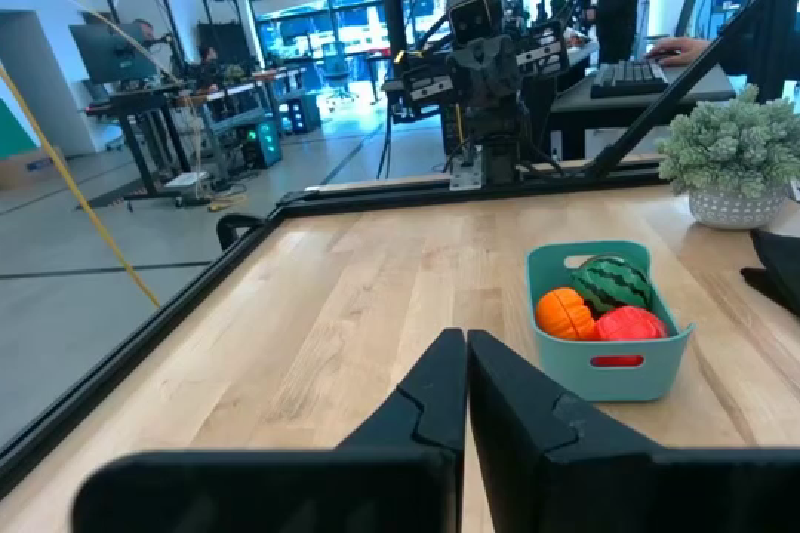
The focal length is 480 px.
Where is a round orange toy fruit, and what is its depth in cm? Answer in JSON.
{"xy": [563, 316], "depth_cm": 35.8}
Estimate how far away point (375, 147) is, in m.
4.613
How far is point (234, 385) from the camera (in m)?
0.405
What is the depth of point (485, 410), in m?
0.085
